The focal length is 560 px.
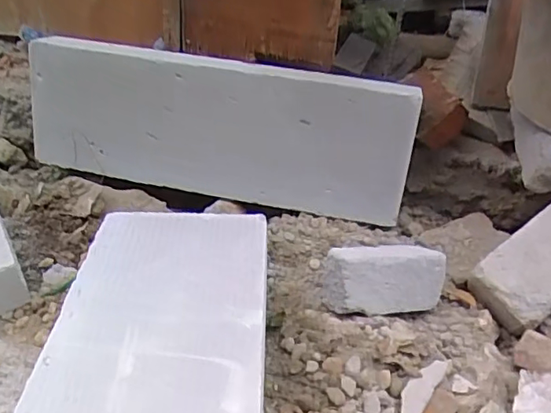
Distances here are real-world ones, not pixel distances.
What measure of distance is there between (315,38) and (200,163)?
1.018 feet

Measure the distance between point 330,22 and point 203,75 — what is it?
0.293 meters

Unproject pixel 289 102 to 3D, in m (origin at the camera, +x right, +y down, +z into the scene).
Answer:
(0.019, -0.144, 0.781)

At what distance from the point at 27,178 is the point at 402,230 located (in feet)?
2.052

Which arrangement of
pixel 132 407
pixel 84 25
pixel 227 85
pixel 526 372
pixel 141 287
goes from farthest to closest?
pixel 84 25 > pixel 227 85 > pixel 526 372 > pixel 141 287 > pixel 132 407

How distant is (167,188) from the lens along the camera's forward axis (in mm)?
871

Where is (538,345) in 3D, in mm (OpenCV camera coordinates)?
(300, 158, 654)

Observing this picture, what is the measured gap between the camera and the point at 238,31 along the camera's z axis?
0.973 m

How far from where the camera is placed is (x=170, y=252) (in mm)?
598

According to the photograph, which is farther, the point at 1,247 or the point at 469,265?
the point at 469,265

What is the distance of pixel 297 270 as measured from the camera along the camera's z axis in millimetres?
753

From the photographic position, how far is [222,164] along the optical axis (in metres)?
0.873

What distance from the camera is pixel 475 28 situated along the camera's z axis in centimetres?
107.7

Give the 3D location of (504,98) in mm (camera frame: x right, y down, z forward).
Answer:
(357, -169, 894)

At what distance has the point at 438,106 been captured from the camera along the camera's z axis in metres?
0.825

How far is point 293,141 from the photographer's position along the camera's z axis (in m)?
0.836

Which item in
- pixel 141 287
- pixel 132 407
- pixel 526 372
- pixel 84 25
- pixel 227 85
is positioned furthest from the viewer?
pixel 84 25

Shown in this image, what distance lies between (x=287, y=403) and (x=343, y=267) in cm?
16.2

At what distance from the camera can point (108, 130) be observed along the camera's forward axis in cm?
83.7

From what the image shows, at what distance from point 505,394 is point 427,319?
122 millimetres

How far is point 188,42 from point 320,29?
239 mm

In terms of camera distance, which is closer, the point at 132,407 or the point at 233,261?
the point at 132,407

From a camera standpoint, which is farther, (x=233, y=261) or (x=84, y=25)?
(x=84, y=25)
